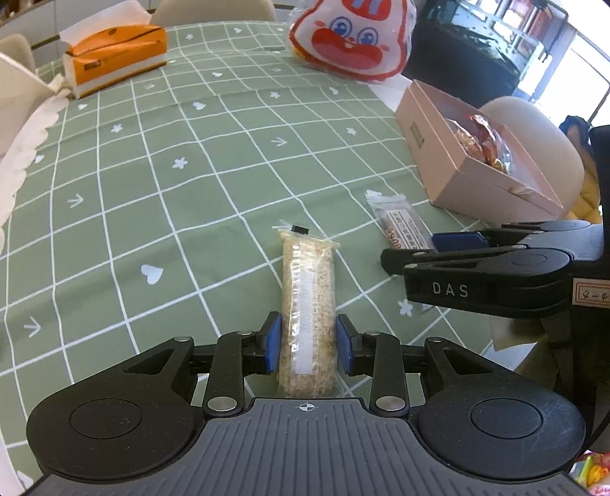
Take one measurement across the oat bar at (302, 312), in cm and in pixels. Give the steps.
True size: about 3.0 cm
Endpoints: (281, 312), (336, 312)
Size in the image = 336 - 281 = 55 px
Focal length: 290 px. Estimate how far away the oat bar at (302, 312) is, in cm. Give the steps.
Depth = focal length * true size / size in the image = 290 * 3.0 / 55 = 15.8 cm
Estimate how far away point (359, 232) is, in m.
0.224
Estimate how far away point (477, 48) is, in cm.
134.5
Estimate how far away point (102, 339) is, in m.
0.132
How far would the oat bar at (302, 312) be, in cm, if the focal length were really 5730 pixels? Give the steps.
Depth = focal length * true size / size in the image = 5730 * 3.0 / 55 = 312.5 cm
